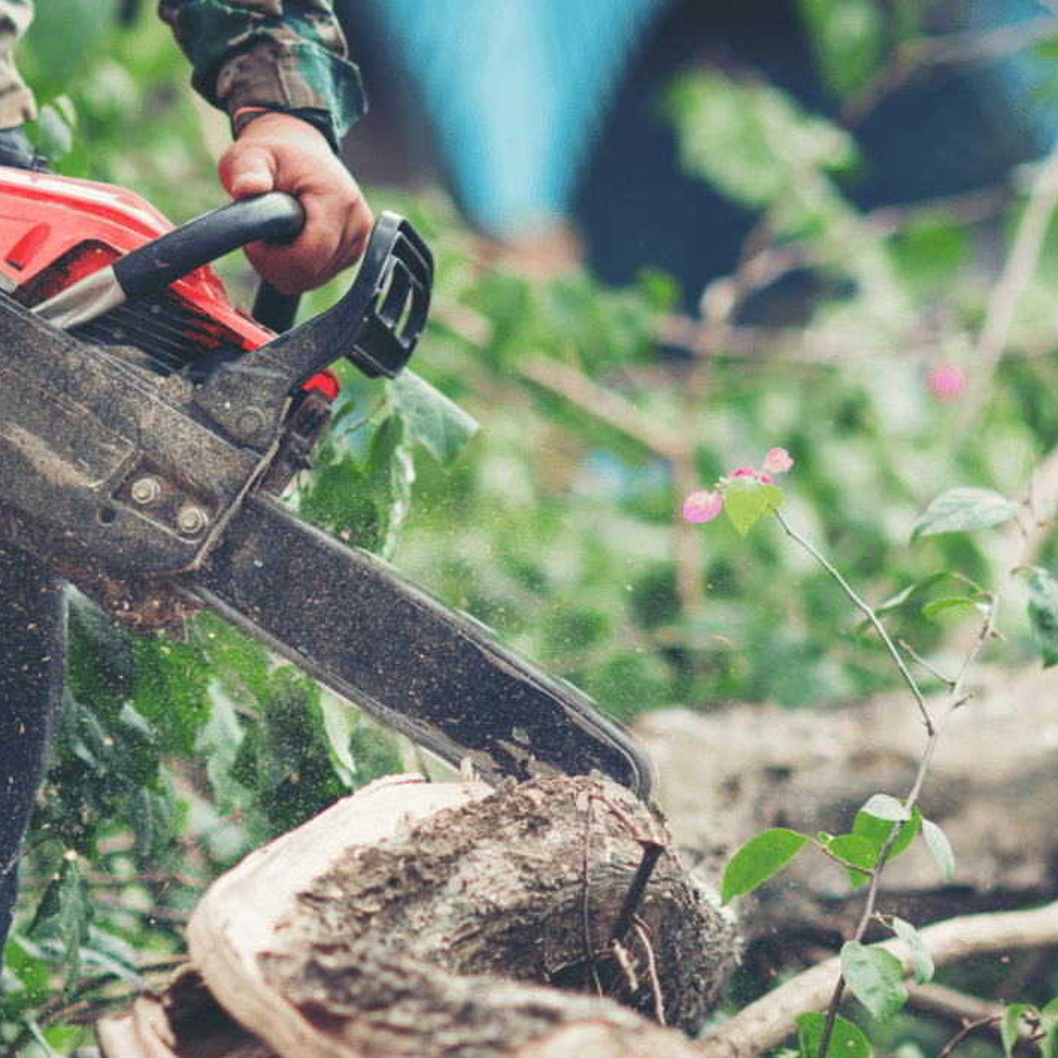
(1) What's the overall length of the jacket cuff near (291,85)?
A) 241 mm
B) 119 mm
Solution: B) 119 mm
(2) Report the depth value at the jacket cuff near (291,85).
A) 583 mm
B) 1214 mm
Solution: B) 1214 mm
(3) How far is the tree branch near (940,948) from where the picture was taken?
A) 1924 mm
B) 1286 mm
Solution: B) 1286 mm
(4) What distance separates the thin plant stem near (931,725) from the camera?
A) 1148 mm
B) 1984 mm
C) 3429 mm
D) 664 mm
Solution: A) 1148 mm
